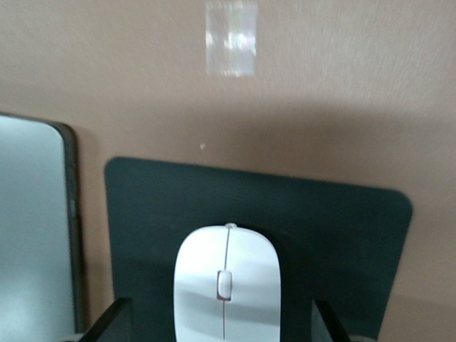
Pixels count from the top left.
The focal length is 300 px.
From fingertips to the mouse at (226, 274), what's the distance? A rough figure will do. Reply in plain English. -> About 2 centimeters.
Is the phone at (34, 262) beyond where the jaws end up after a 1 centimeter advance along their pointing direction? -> yes
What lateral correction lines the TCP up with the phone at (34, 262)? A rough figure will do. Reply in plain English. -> Should be 12 centimeters to the left.
